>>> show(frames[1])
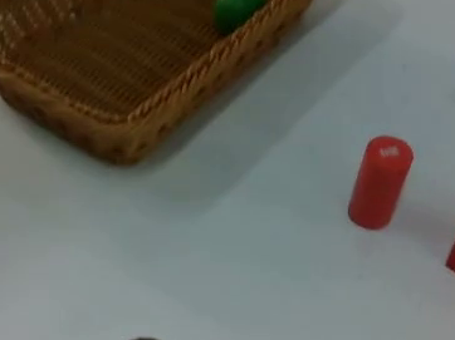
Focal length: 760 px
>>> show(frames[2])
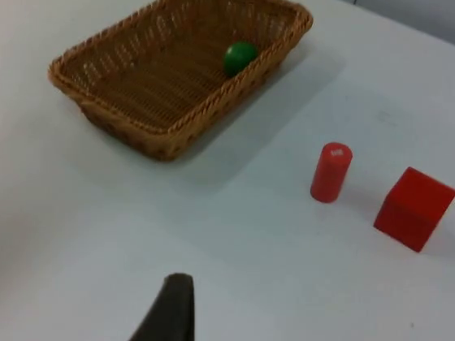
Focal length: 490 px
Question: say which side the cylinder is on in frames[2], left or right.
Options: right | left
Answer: right

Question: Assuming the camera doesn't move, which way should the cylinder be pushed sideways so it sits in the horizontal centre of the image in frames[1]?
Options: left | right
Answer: left

